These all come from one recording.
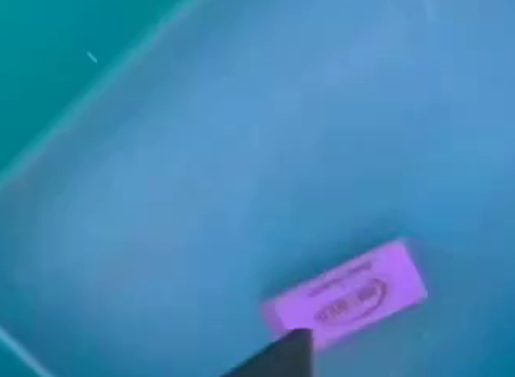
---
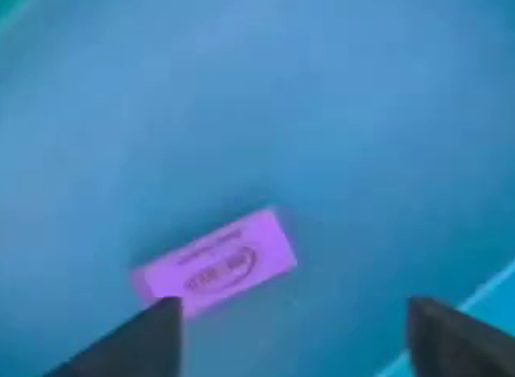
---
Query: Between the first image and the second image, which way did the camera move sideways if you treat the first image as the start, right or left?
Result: right
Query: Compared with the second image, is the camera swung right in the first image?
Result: no
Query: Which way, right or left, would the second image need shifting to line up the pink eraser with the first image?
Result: right
